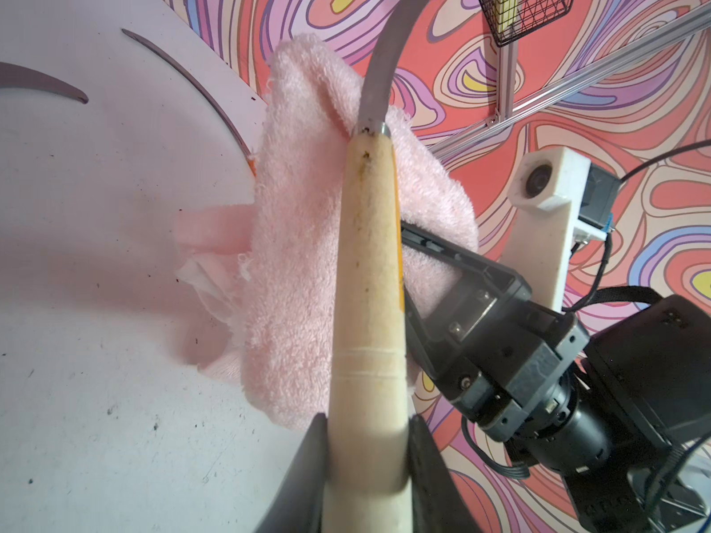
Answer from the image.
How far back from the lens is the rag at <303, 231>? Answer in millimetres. 130 millimetres
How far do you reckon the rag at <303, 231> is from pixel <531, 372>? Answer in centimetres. 11.4 centimetres
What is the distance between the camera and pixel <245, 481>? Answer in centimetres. 25.5 centimetres
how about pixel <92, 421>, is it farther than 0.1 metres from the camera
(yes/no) Yes
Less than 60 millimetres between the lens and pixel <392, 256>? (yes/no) No
